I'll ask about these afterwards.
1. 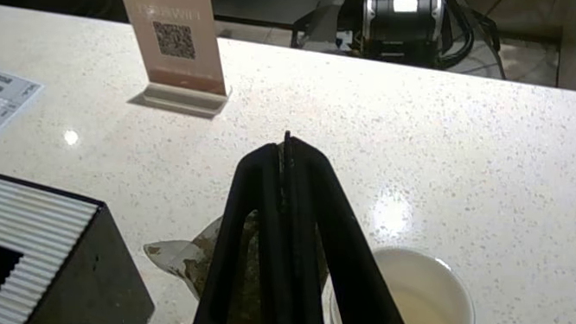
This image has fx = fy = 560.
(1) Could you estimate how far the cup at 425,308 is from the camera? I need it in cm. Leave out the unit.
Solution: 40.3
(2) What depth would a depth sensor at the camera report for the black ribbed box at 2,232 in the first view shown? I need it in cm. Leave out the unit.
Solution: 35.1
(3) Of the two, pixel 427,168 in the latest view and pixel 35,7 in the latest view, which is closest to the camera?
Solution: pixel 427,168 in the latest view
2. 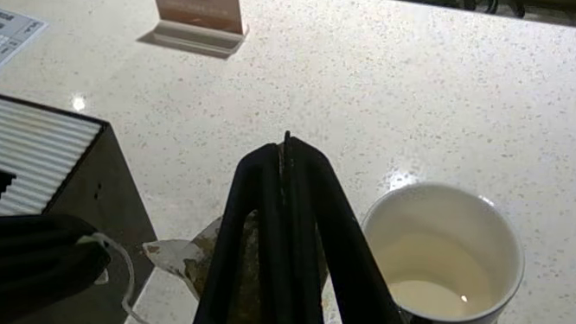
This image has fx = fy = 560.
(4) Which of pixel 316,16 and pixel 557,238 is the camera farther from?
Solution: pixel 316,16
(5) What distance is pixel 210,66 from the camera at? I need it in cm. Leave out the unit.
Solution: 57.8
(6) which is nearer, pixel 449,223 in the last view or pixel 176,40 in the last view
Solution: pixel 449,223 in the last view
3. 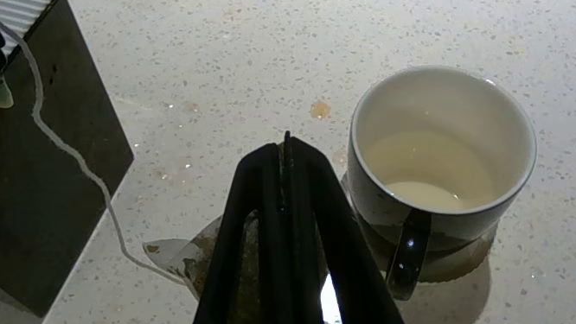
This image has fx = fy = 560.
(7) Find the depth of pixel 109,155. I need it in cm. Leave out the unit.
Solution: 36.7
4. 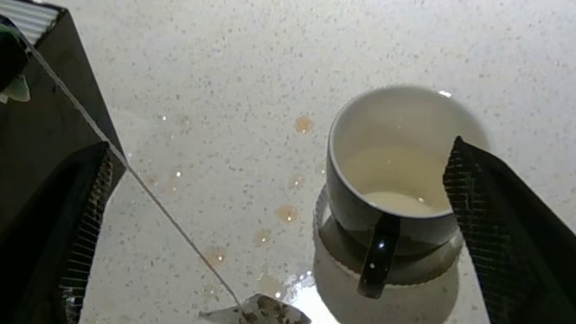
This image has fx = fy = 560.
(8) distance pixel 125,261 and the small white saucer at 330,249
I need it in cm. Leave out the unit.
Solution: 14.0
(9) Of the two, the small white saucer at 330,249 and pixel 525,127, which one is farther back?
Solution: pixel 525,127
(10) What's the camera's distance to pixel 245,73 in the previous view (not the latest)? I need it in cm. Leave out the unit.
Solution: 44.2
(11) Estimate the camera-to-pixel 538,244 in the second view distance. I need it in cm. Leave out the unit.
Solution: 42.8
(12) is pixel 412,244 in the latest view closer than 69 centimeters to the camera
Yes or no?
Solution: yes
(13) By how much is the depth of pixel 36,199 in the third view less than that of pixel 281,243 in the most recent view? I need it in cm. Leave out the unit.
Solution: 8.0
